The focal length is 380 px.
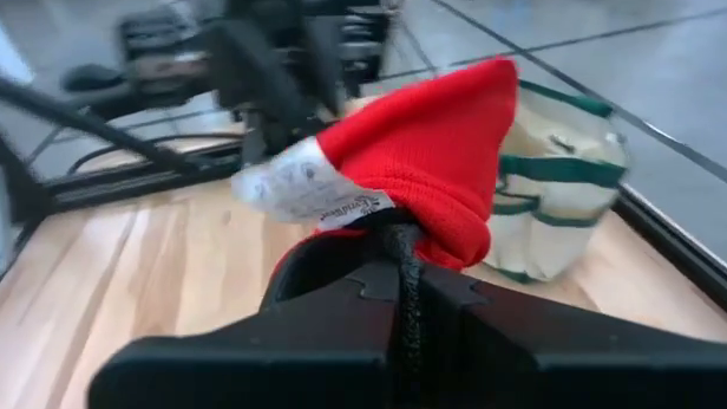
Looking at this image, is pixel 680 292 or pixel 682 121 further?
pixel 682 121

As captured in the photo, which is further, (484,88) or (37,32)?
(37,32)

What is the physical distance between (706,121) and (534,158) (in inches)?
98.98

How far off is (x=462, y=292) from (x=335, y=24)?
23.2 centimetres

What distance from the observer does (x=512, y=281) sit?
0.373m

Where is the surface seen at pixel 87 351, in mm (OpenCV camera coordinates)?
(-268, 143, 366)

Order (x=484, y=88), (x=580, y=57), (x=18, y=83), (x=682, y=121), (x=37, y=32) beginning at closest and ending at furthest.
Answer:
(x=484, y=88) → (x=18, y=83) → (x=682, y=121) → (x=580, y=57) → (x=37, y=32)

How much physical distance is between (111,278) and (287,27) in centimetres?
36.7

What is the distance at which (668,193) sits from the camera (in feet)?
5.524

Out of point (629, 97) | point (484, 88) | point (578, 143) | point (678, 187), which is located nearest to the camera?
point (484, 88)

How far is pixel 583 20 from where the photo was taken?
3384mm

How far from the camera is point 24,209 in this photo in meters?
0.524

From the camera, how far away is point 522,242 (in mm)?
328

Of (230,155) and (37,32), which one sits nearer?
(230,155)

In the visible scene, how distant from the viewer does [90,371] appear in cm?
34.9

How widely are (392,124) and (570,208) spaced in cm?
23.0

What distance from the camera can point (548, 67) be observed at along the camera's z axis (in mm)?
2789

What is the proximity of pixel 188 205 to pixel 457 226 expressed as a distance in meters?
0.493

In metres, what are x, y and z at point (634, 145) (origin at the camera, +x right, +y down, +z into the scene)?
(1.404, -0.303, 1.971)

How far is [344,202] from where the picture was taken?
0.117m

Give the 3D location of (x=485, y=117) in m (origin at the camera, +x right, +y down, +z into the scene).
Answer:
(0.040, -0.028, 0.124)

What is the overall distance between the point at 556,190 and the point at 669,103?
2.622 m

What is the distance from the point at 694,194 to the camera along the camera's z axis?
5.444 feet
